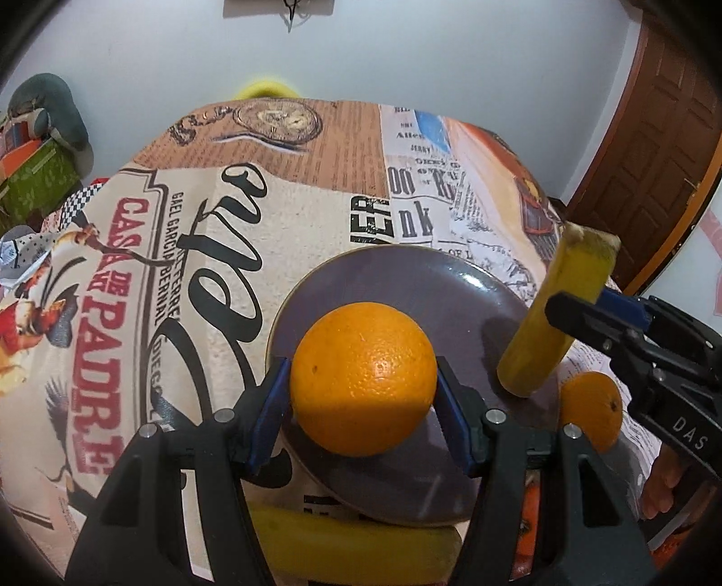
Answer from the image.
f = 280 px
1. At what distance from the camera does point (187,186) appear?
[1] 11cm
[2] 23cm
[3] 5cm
[2] 23cm
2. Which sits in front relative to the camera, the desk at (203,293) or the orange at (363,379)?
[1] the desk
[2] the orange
[2] the orange
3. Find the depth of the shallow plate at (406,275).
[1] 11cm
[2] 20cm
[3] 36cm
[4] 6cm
[2] 20cm
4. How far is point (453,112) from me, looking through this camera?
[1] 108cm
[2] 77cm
[1] 108cm
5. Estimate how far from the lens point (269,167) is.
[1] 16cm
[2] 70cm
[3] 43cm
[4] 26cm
[4] 26cm
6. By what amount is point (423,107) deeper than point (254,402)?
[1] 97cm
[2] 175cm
[1] 97cm
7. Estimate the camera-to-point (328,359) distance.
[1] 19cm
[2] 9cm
[2] 9cm
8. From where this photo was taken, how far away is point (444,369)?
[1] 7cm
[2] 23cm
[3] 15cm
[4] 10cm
[4] 10cm
